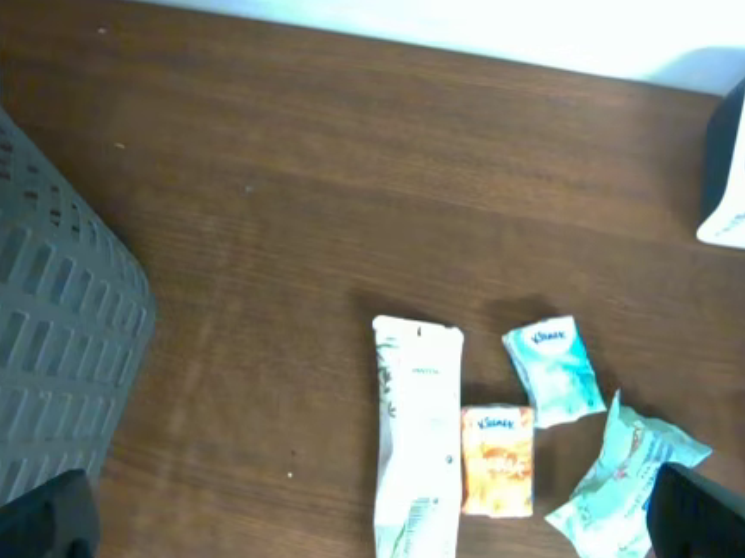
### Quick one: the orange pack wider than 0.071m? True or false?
False.

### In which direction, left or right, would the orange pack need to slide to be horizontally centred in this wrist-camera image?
Left.

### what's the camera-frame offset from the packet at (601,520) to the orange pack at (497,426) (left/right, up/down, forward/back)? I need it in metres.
0.062m to the left / 0.056m up / 0.034m forward.

